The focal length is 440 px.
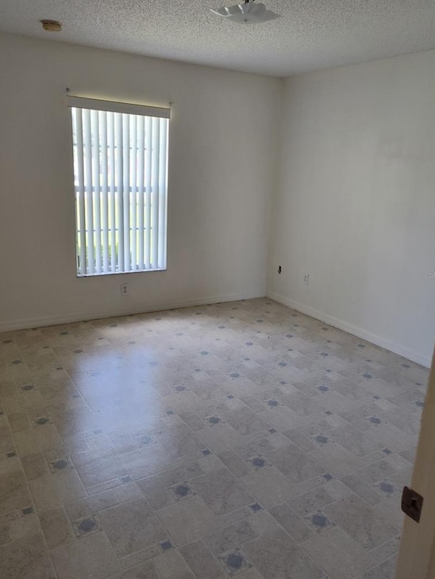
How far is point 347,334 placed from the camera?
4420 mm

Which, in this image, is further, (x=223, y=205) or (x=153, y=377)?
(x=223, y=205)

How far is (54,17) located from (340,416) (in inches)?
131

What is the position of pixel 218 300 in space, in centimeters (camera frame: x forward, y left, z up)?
(522, -1, -12)

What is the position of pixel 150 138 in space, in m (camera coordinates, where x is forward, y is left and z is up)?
(4.28, 0.66, 1.48)

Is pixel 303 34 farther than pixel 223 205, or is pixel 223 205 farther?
pixel 223 205

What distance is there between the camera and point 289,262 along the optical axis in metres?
5.15

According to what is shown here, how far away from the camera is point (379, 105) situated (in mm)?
3876

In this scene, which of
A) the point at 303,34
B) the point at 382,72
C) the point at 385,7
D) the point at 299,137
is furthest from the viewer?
the point at 299,137

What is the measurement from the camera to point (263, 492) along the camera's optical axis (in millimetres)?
2222

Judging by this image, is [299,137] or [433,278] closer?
[433,278]

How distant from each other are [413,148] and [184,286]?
263cm

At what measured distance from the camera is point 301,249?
16.2ft

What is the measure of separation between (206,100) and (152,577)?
4125 millimetres

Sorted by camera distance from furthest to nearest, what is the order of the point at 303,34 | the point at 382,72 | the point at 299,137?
the point at 299,137, the point at 382,72, the point at 303,34

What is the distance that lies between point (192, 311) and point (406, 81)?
297 cm

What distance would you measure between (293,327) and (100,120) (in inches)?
107

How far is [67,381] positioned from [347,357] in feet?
7.57

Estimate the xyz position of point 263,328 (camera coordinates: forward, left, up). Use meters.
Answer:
(4.46, -0.46, -0.39)

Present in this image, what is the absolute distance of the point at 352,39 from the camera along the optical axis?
3221 mm

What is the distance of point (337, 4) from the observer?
8.26 feet

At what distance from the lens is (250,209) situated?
5125 millimetres

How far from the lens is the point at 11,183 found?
3.78 m
